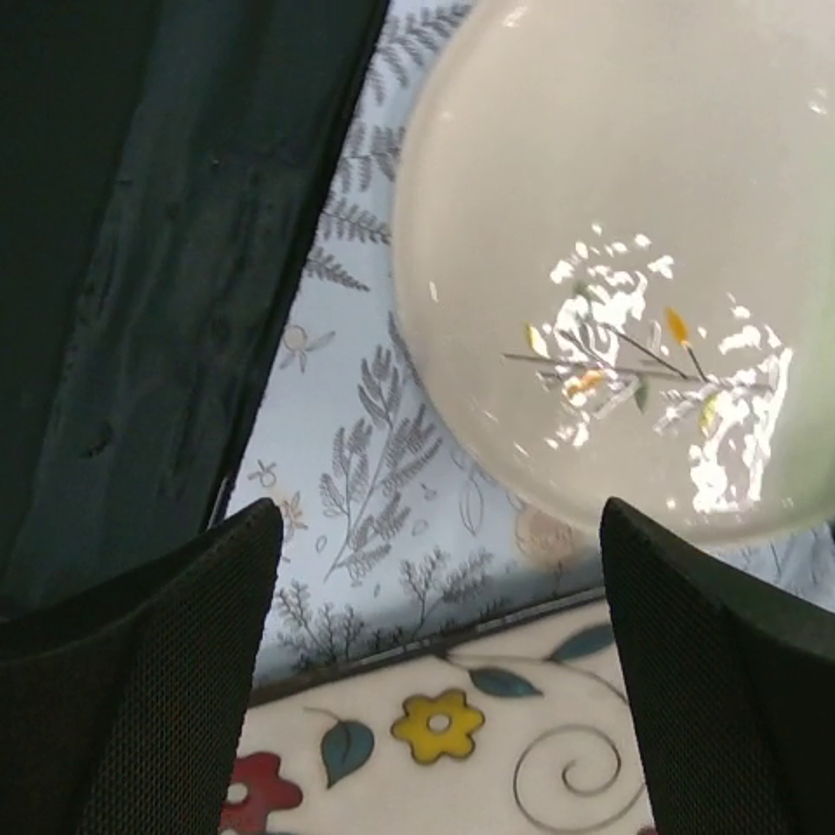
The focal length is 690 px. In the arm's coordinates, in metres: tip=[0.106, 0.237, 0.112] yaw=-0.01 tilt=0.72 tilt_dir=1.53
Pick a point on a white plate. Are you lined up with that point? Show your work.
White plate: pixel (754, 183)
Going straight down, the gripper lands at: (433, 438)
Offset right in the picture ~ 0.107 m
Offset up in the picture ~ 0.088 m
Picture right, in the arm's axes = (cos(yaw), sin(yaw)) = (cos(-0.01), sin(-0.01)) = (1.000, -0.010)
Picture up, in the arm's axes = (-sin(yaw), cos(yaw)) = (0.010, 1.000)
Move = offset right * picture right + offset up * picture up = 0.107 * (1.000, -0.010) + 0.088 * (0.010, 1.000) = (0.108, 0.087) m
New position = tip + move = (0.106, 0.237) + (0.108, 0.087) = (0.214, 0.324) m
Distance to move = sqrt(0.108**2 + 0.087**2) = 0.139 m
Lined up (within 0.02 m)? 0.139 >= 0.02, so no
